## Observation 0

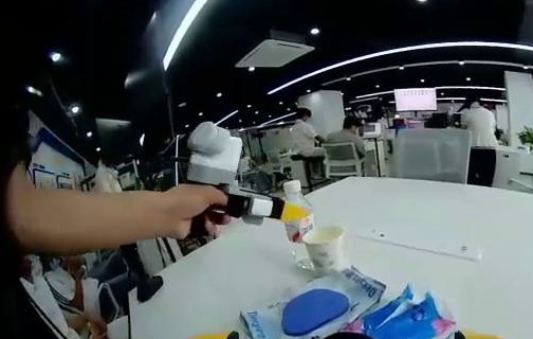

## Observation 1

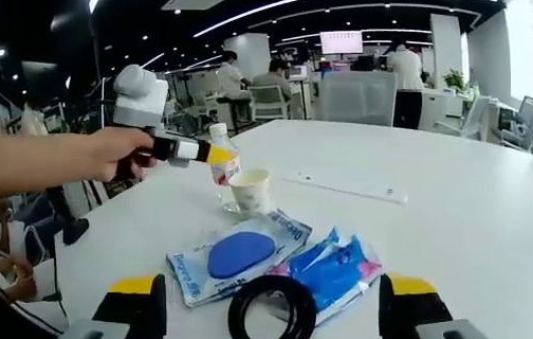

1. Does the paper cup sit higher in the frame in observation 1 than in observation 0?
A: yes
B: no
A: yes
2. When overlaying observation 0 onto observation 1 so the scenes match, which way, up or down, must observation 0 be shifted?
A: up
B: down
A: up
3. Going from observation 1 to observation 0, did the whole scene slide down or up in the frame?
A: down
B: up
A: down
